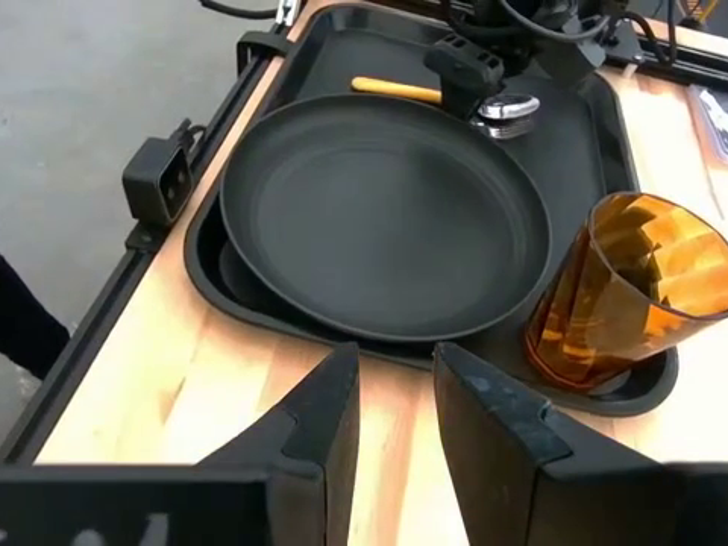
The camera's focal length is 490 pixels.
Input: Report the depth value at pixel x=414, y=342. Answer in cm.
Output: 30.9 cm
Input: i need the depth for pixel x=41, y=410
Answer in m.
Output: 0.273 m
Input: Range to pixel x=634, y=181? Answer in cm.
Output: 47.7 cm
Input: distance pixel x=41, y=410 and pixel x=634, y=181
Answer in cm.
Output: 51.9 cm
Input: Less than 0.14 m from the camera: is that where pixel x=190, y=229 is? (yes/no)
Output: no
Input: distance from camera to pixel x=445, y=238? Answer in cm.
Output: 39.7 cm
